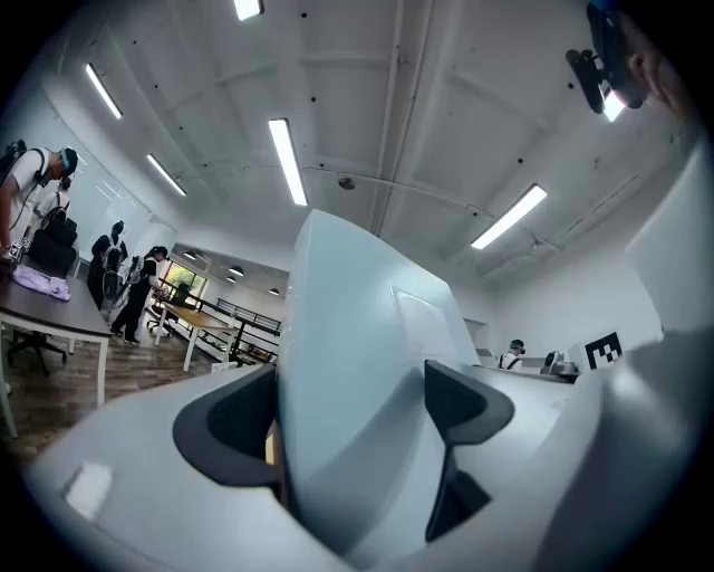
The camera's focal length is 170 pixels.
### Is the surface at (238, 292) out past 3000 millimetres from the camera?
yes

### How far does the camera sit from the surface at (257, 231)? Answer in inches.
142.3

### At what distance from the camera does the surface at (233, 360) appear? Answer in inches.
106.9

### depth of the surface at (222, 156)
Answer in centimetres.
252.6

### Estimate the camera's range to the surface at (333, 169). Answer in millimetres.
2524

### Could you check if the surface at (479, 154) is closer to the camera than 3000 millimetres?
yes

